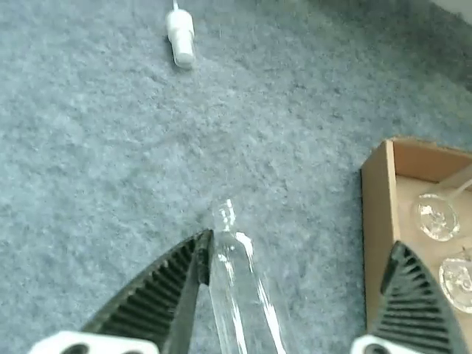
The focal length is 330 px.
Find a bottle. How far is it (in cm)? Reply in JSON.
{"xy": [248, 300], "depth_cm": 21.4}
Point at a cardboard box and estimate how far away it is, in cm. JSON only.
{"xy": [405, 165], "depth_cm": 25.7}
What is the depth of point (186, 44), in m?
0.27
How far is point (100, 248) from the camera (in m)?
0.21
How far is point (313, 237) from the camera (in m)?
0.24
